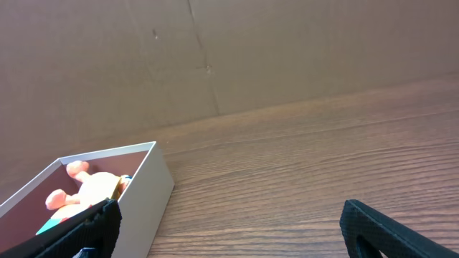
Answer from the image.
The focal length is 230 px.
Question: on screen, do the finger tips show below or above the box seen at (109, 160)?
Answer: Below.

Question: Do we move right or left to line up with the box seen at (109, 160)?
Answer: Left!

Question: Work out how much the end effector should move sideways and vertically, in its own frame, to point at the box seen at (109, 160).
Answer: Left: 20.6 cm, down: 14.7 cm.

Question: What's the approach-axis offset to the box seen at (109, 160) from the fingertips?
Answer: Roughly 26.8 cm.

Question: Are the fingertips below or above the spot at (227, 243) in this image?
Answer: Above.

